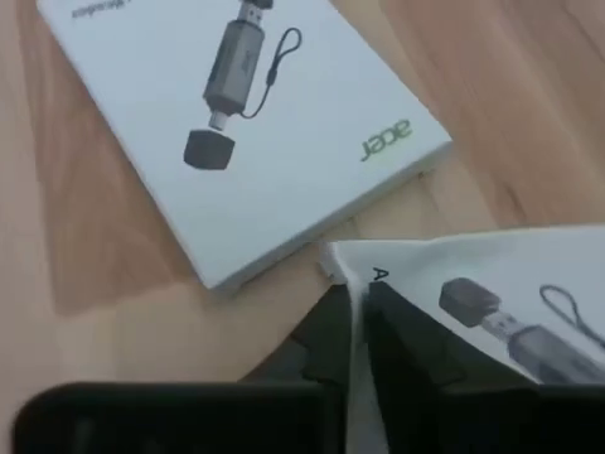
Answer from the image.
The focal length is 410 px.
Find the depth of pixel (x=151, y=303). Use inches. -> 3.1 in
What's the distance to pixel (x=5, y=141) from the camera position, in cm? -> 9.3 cm
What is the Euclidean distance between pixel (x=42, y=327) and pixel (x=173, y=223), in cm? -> 3.4 cm
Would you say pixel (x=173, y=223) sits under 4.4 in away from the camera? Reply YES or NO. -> YES
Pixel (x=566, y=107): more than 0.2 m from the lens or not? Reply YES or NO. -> NO
